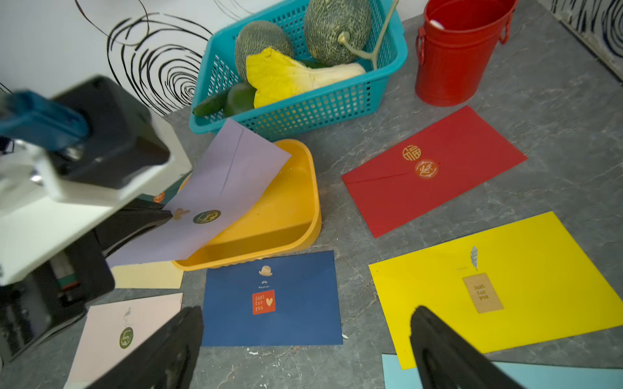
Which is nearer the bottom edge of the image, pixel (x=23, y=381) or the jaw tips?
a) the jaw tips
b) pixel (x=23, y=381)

b

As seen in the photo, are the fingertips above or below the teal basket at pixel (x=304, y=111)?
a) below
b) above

a

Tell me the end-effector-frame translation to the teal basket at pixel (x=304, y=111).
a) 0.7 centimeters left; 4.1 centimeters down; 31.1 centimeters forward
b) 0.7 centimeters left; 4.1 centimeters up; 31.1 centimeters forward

b

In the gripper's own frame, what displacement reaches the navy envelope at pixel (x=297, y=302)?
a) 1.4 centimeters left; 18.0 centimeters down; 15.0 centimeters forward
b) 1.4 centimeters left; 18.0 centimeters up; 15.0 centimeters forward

a

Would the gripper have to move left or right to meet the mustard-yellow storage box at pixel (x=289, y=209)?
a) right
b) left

b

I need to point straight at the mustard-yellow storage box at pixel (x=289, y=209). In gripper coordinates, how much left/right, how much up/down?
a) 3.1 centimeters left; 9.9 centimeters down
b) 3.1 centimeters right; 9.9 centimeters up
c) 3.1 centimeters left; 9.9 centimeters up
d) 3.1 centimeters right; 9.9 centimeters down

a

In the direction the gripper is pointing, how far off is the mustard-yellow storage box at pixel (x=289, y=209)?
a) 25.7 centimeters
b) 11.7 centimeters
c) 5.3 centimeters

a

